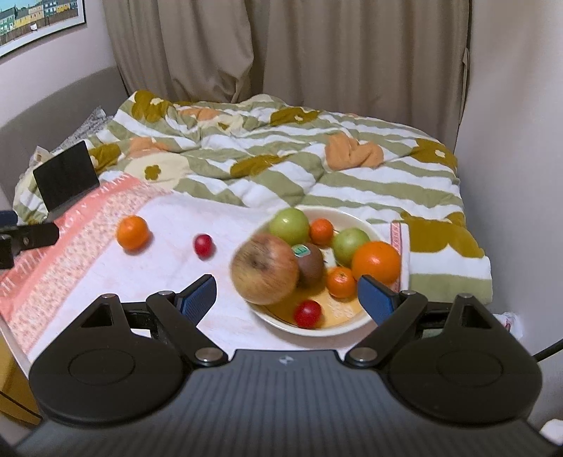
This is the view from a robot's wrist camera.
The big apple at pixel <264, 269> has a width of 70 millimetres.
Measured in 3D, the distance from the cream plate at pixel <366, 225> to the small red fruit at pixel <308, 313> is 159 millimetres.
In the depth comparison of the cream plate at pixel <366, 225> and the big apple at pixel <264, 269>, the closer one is the big apple.
